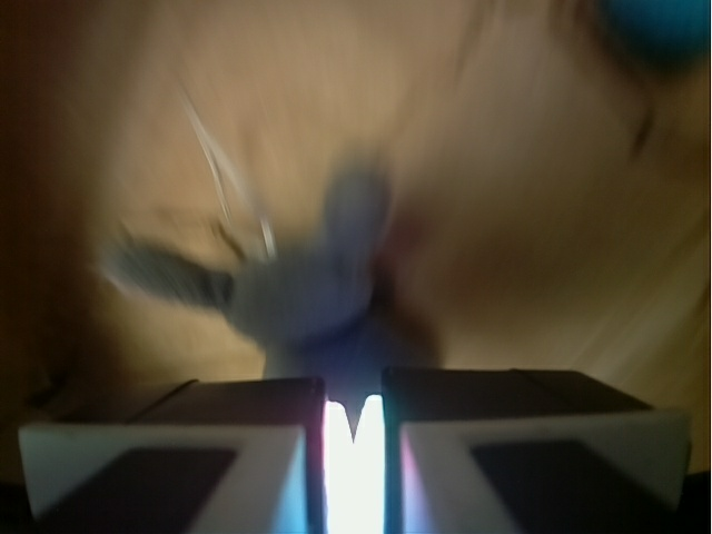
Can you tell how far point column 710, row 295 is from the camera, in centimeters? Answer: Looks like 10.2 centimeters.
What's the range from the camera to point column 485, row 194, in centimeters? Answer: It's roughly 10.4 centimeters from the lens.
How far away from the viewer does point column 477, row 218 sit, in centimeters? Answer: 10.7 centimeters, roughly.
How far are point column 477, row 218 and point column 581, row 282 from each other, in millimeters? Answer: It comes to 37 millimeters.
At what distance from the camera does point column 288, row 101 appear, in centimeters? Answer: Estimated at 10.3 centimeters.
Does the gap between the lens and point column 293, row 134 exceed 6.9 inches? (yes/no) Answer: No
